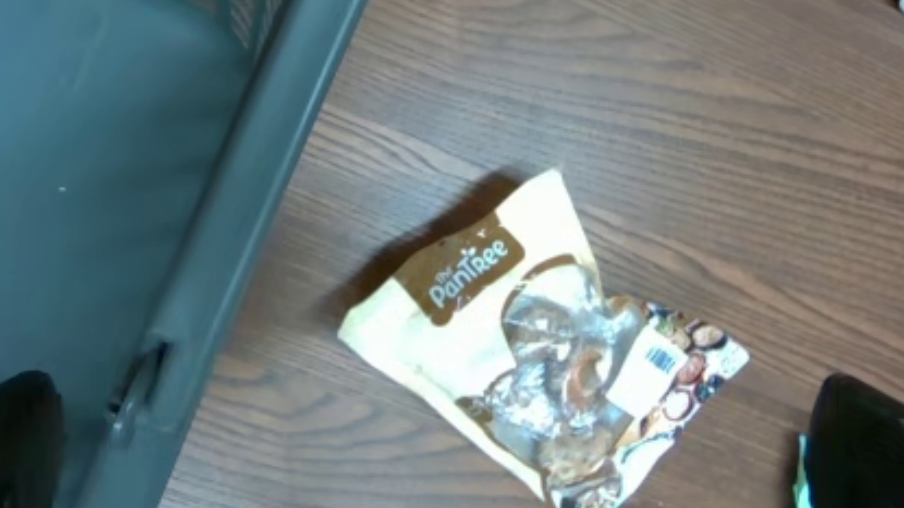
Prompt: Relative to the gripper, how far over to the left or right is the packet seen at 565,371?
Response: Right by 8.2 centimetres

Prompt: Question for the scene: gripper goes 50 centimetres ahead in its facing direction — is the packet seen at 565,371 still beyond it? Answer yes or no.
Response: No

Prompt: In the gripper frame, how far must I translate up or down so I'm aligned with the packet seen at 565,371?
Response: Down by 22.0 centimetres

